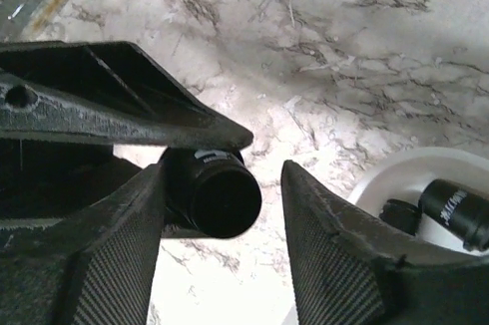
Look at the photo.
so is the black pod at (477, 218) left of the tool tip or what
(yes/no)
No
How far does the arm still need to advance before the fingertips are even with the black pod at (477, 218)? Round it. Write numbers in words.
Two centimetres
